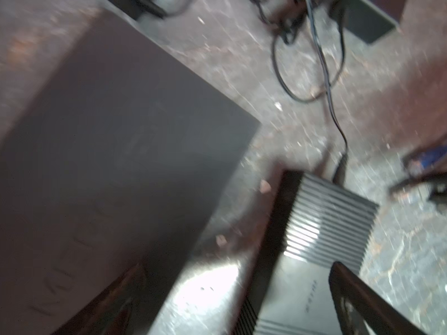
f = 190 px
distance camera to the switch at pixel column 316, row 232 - 0.120 m
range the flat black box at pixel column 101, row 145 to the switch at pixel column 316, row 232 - 0.134 m
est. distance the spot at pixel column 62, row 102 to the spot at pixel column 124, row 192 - 0.050 m
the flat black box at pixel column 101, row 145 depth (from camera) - 0.101 m
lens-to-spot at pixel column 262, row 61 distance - 0.144 m
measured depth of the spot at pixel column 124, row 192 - 0.102 m
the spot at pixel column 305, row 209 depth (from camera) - 0.119 m
